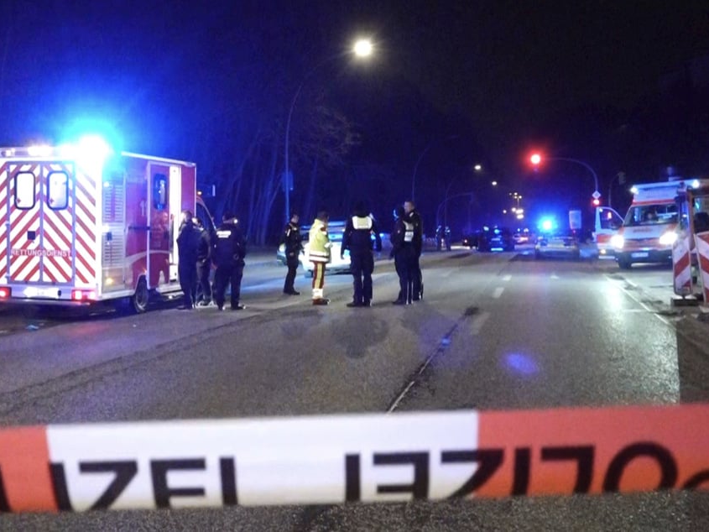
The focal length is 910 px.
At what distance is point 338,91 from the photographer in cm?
4945

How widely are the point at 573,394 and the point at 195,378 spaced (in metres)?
3.77

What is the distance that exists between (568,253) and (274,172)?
18365mm

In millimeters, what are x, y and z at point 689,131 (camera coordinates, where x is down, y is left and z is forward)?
(-8414, -20916, 56654)

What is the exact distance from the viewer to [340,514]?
507 centimetres

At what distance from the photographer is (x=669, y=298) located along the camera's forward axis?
60.5ft

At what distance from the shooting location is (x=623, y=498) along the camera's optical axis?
207 inches

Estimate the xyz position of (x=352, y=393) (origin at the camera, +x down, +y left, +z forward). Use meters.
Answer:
(1.18, 0.02, 8.48)

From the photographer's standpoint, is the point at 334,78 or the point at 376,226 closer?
the point at 376,226

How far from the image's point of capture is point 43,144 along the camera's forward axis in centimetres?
1512

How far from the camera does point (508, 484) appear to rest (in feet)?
9.85

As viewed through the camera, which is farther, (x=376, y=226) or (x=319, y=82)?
(x=319, y=82)

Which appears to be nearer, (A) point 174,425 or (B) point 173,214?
(A) point 174,425

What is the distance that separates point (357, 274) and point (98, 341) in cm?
524

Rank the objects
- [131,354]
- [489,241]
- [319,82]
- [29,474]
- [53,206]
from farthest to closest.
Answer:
[489,241], [319,82], [53,206], [131,354], [29,474]

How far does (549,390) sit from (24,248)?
10211 millimetres

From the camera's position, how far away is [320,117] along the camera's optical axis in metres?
41.0

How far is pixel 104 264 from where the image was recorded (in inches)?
594

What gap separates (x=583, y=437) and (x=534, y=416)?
0.20 m

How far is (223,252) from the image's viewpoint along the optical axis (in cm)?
1605

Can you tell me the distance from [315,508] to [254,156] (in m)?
49.4

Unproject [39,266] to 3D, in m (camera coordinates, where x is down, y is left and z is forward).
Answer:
(0.01, 5.27, 15.33)

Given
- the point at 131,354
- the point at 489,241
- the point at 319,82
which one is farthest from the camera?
the point at 489,241
